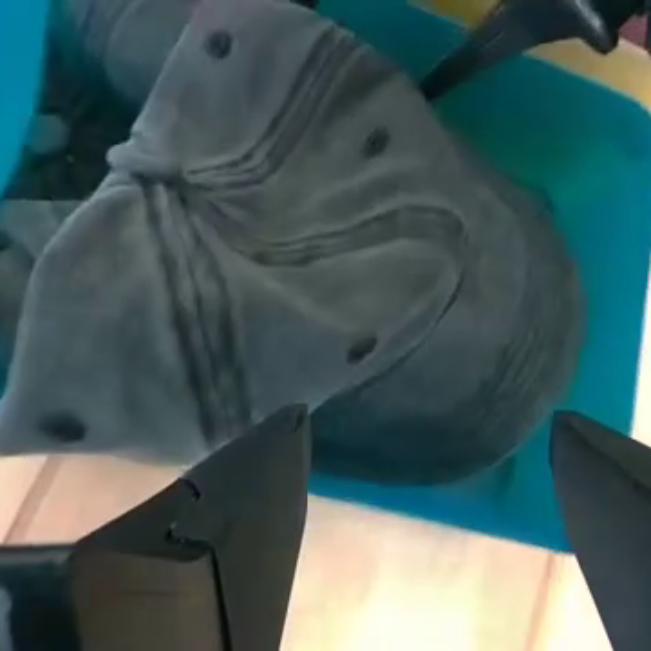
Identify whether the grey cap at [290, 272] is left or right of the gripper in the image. Left
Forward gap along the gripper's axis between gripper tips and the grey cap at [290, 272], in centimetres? Approximately 7.1 centimetres
